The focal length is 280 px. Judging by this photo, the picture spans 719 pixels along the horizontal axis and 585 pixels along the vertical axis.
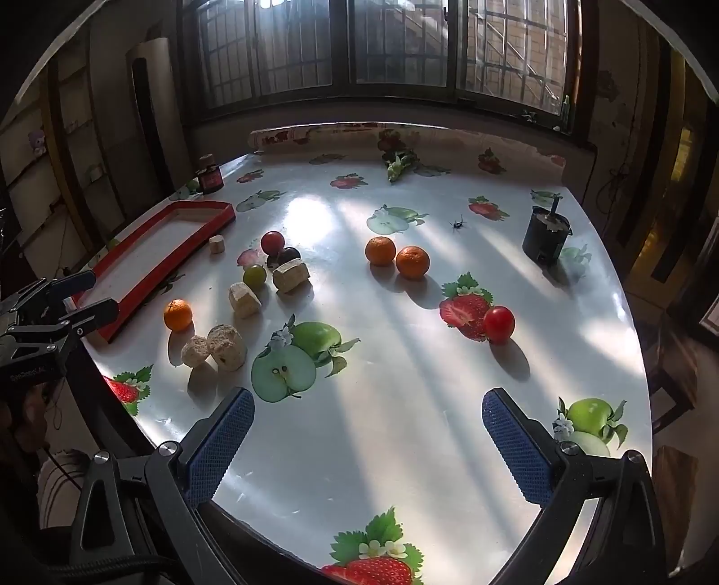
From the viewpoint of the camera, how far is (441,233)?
1.204 feet

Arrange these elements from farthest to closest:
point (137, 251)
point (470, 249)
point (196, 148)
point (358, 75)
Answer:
point (196, 148) → point (358, 75) → point (137, 251) → point (470, 249)

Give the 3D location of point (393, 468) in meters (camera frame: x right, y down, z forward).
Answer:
(0.019, 0.111, 0.171)

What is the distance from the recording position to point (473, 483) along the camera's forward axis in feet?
0.52

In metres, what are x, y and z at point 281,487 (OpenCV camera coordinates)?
(-0.060, 0.125, 0.160)

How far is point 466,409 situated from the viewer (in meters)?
0.20

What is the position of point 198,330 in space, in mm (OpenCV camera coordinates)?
(-179, 22, 257)

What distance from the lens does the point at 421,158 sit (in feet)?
1.97

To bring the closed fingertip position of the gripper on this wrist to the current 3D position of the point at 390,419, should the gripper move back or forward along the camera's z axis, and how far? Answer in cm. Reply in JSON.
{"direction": "forward", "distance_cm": 6.8}

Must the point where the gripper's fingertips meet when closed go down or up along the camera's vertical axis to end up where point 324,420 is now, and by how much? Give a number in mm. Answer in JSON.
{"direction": "down", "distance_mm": 47}

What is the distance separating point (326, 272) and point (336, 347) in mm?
104

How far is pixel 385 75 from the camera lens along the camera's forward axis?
116.3cm

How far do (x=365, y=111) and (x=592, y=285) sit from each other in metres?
1.42

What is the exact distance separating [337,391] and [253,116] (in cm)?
193.6

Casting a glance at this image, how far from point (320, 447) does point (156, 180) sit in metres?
2.31

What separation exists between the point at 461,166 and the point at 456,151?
0.05m

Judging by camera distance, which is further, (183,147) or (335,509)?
(183,147)

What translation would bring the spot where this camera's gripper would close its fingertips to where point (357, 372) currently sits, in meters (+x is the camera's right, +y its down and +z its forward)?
(-0.009, 0.015, 0.096)

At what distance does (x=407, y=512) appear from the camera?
0.15 meters

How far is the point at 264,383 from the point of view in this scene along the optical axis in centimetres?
21.8

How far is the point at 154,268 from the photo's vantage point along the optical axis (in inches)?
11.33

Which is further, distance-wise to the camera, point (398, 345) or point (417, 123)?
point (417, 123)

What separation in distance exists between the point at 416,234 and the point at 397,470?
294 millimetres

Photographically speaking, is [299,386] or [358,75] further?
[358,75]

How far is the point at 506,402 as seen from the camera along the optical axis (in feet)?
0.29

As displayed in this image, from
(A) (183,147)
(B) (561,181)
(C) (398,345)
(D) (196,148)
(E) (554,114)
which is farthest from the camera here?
(D) (196,148)

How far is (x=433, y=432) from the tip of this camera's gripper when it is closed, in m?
0.09
